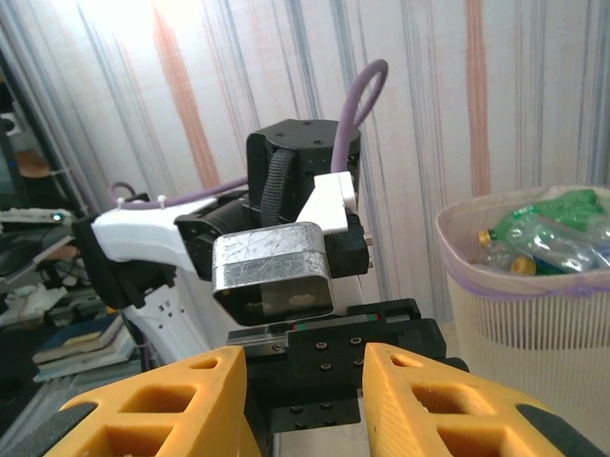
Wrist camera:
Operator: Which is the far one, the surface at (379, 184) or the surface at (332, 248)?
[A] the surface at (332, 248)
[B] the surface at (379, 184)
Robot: B
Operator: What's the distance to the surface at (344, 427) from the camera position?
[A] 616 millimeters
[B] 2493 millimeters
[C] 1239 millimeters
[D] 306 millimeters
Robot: A
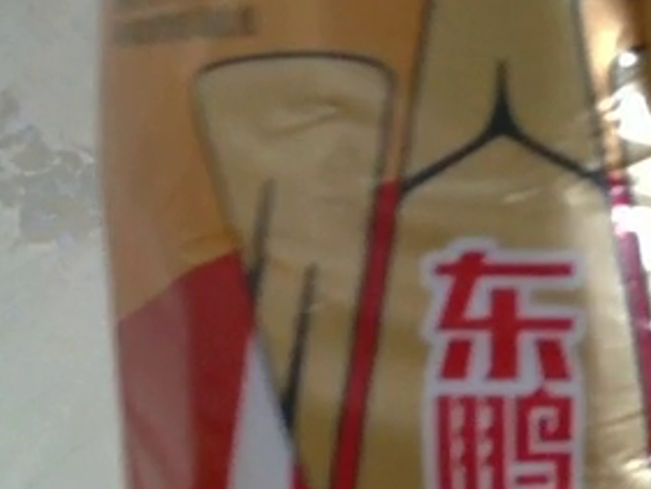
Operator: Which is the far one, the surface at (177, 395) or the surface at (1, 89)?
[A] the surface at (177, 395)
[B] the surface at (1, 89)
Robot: B
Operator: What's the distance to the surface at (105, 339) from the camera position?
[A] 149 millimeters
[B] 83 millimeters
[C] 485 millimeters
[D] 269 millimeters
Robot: C
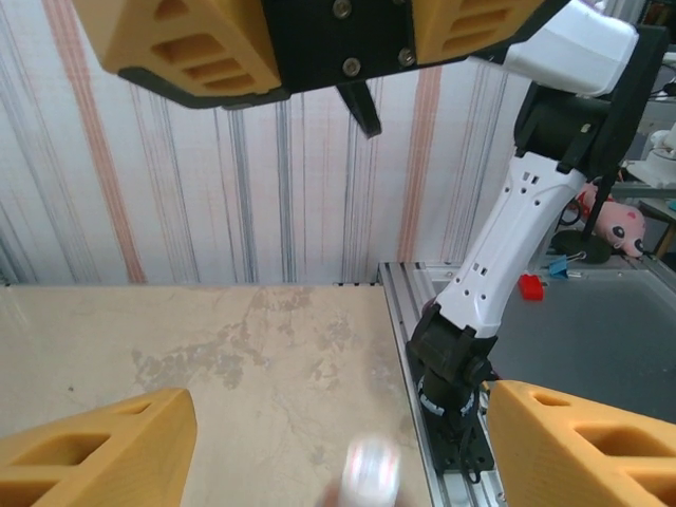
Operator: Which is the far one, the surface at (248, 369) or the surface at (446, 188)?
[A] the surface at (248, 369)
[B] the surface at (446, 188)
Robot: B
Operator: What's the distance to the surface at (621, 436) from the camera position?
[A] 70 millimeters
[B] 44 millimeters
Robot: A
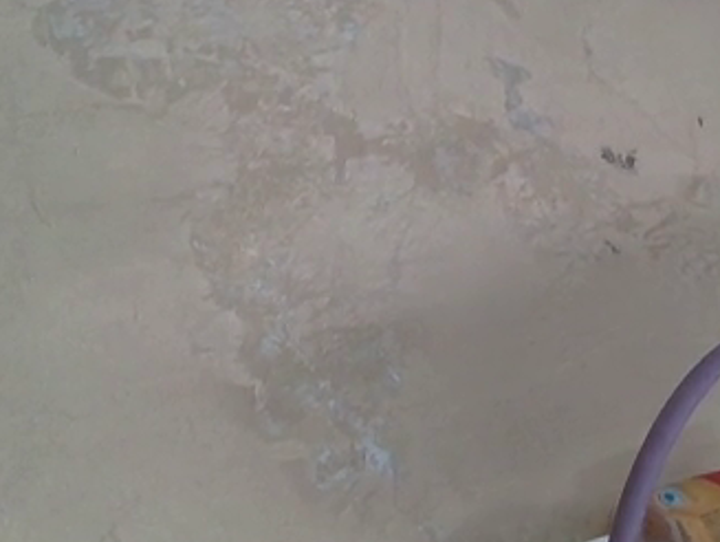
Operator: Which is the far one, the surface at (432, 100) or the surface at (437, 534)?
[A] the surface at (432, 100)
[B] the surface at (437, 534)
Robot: A
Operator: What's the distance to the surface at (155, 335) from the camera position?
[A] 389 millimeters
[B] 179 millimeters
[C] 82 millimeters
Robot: A
